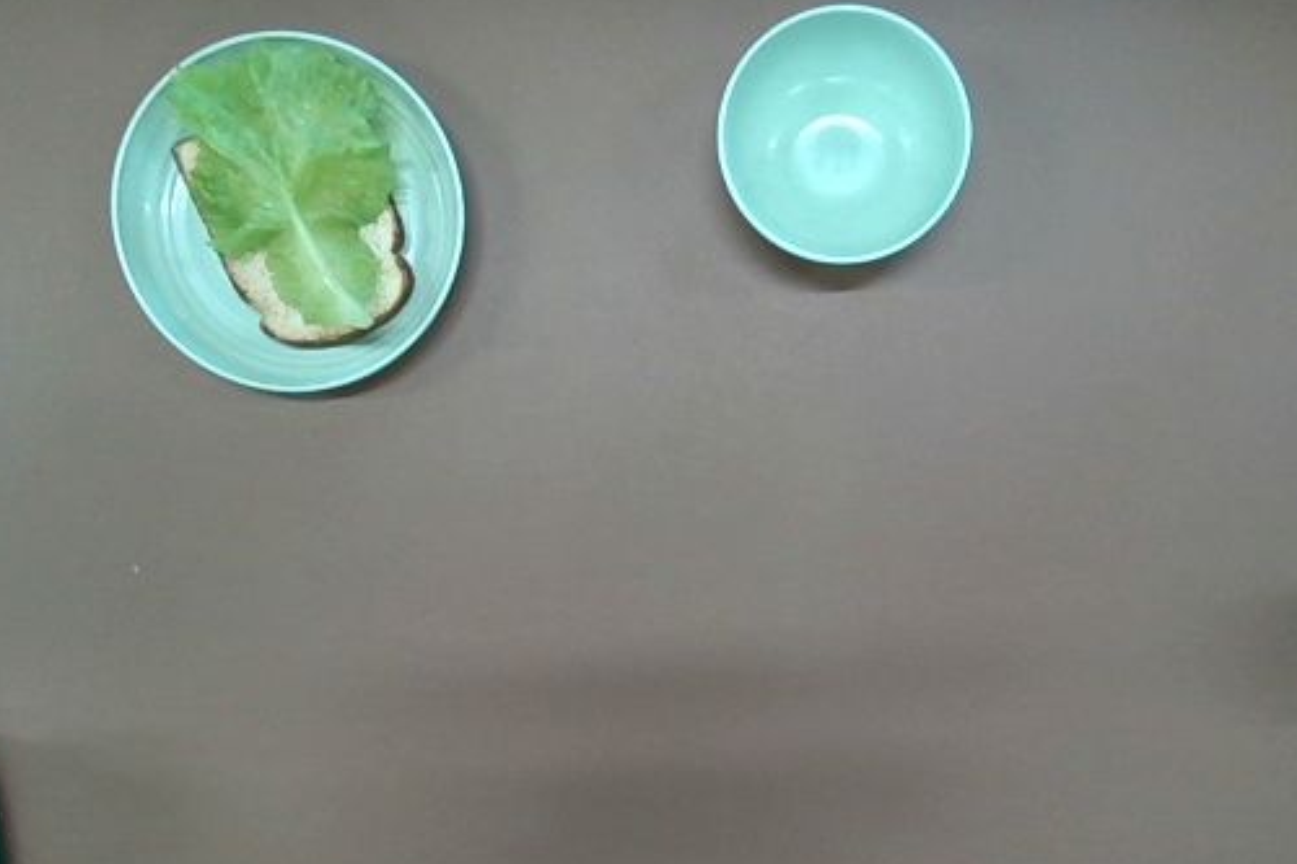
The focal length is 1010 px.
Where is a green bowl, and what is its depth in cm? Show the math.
Position in the image: (846, 105)
Edges: (844, 6), (844, 263)
Span in pixels = 263 - 6 = 257 px
True span ≈ 13.4 cm
Depth = focal length · true span / span in pixels = 1010 · 13.4 / 257 = 52.7 cm
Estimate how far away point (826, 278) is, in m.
0.594
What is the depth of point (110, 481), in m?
0.606
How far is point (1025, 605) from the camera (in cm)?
61.3
